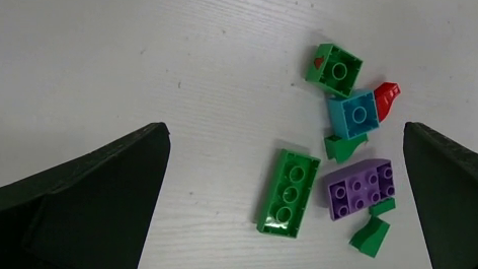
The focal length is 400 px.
Compared with the jaws, is the green square brick at 334,67 on the left or the right?

right

Compared with the jaws, is the purple brick at 360,186 on the left or the right?

right

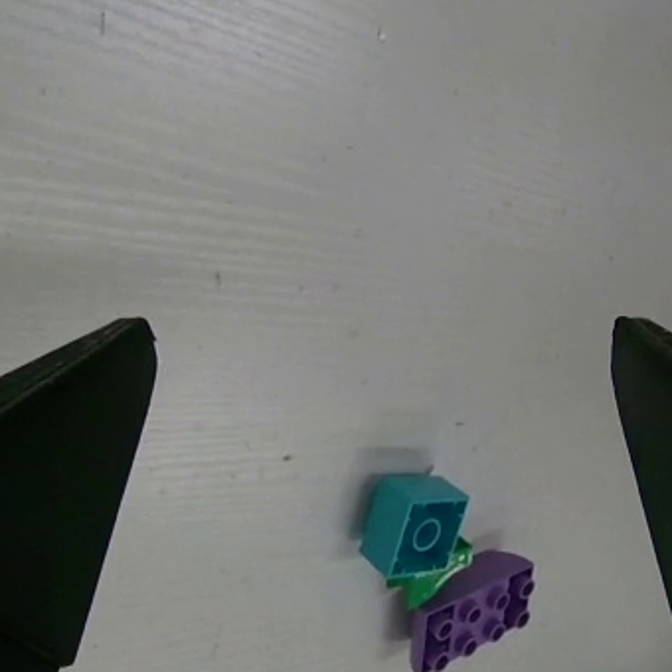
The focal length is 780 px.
Compared with the jaws, is the purple brick on the left or the right?

right

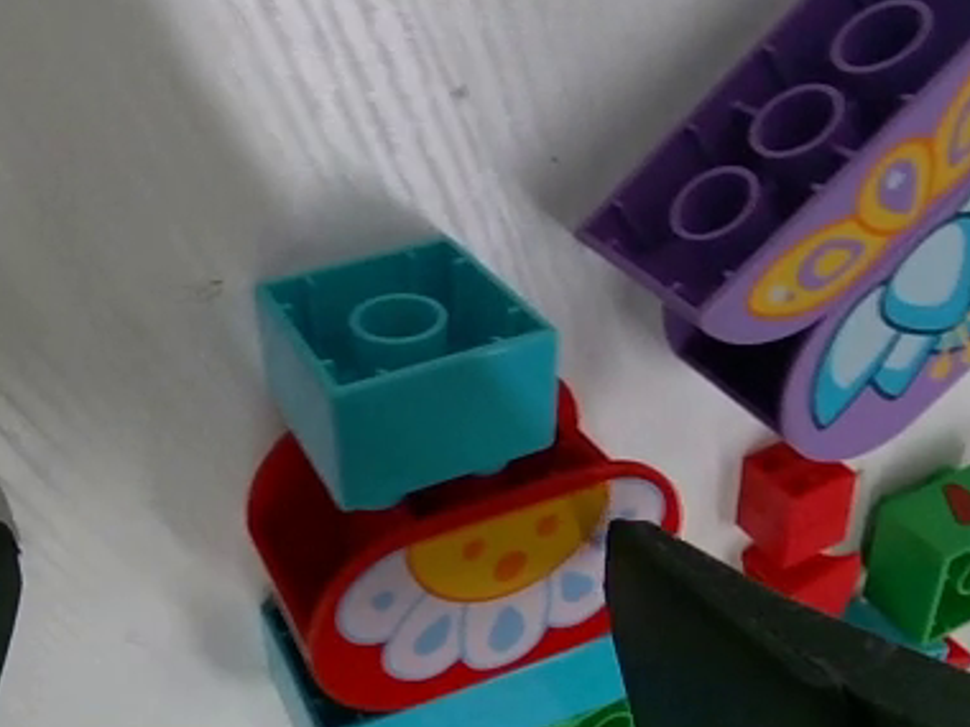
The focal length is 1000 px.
Compared with the jaws, is the green brick at 943,565 on the left or the right?

right

